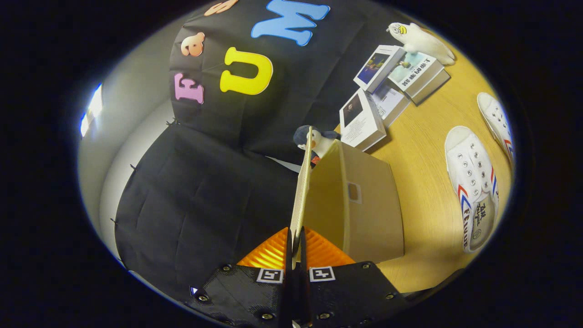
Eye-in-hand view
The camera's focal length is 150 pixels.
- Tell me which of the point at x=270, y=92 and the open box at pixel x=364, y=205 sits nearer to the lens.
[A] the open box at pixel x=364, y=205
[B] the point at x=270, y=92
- [A]
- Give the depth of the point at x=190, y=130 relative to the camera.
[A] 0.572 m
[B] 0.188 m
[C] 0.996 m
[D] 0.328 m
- [C]
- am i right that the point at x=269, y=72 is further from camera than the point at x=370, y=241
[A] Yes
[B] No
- [A]
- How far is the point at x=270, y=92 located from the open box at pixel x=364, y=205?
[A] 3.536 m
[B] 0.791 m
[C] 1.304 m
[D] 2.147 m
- [B]
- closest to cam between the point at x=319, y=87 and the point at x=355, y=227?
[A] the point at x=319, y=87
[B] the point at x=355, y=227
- [B]
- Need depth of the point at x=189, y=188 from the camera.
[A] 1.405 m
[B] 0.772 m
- [B]
